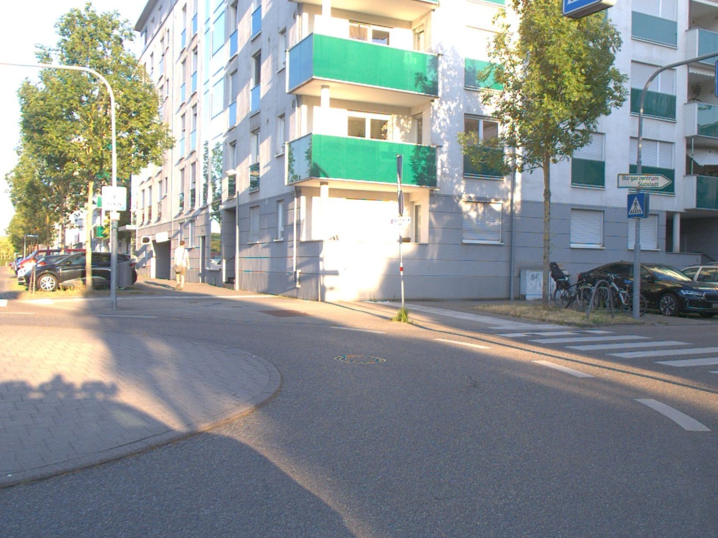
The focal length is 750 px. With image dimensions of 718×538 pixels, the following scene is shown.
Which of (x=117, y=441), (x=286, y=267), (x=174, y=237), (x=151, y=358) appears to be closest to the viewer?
(x=117, y=441)

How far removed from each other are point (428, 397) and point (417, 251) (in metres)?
15.7

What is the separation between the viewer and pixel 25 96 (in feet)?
78.8

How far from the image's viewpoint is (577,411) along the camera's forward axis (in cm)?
803

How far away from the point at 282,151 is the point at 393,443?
20697 millimetres

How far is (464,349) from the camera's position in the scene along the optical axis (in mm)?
13171

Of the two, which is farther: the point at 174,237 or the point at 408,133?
the point at 174,237

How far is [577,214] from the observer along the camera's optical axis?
27700mm

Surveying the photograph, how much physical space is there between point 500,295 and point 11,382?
63.1 ft

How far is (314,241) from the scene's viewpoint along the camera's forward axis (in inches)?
954

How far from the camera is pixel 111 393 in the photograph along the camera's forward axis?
27.4 feet

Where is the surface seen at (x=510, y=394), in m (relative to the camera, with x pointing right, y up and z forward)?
(1.83, -1.44, 9.01)

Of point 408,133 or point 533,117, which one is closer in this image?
point 533,117

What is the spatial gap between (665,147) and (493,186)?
29.4 feet

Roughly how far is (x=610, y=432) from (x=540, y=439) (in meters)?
0.79

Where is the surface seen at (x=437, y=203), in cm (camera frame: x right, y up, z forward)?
(258, 206, 2457)

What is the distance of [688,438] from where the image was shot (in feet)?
22.9

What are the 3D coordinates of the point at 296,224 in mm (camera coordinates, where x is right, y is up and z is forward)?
(-2041, 1381, 24299)

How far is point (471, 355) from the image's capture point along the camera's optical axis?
12.5 meters

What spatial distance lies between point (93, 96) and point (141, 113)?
94.2 inches

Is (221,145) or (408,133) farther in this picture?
(221,145)

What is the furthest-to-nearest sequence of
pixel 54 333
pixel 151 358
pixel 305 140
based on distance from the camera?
pixel 305 140
pixel 54 333
pixel 151 358

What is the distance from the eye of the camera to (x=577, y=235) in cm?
2772
